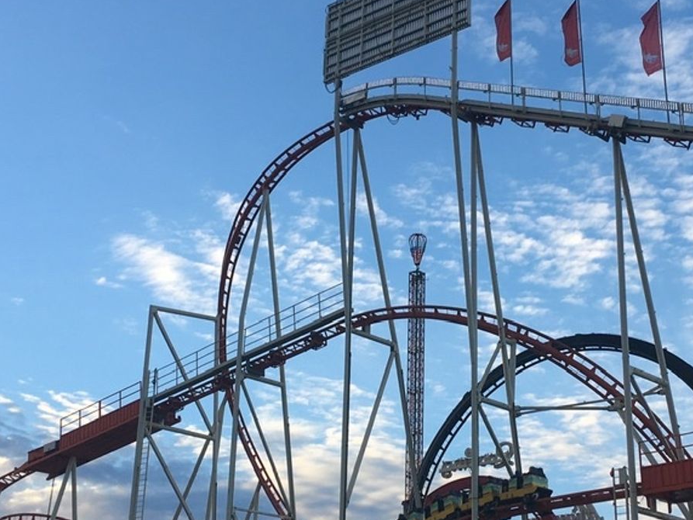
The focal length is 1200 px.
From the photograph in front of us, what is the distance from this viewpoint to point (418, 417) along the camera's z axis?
158ft

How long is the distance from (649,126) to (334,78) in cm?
796

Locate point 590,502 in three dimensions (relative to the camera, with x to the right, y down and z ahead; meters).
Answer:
(5.15, 5.09, 25.19)

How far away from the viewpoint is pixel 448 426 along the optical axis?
105ft

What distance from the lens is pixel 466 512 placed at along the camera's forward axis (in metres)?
25.2

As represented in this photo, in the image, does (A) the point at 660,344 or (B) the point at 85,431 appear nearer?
(A) the point at 660,344

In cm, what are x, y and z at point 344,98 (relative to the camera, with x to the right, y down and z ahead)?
(-2, -374, 2785)

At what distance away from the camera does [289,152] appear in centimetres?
3055

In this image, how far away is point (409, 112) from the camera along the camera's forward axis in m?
27.3

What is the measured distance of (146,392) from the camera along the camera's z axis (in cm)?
2945

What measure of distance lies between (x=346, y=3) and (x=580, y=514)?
12.8 metres

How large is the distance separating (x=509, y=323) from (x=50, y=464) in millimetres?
13944

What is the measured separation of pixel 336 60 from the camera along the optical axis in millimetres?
28052

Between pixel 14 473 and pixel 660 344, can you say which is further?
pixel 14 473

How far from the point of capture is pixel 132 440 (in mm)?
33231

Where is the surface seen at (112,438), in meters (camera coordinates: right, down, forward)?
(-6.21, 4.73, 32.62)

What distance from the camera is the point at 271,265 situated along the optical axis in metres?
30.5

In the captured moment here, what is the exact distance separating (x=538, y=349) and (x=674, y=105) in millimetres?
8103

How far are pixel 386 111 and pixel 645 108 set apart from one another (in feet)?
21.3

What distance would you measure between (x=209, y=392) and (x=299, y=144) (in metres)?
6.80
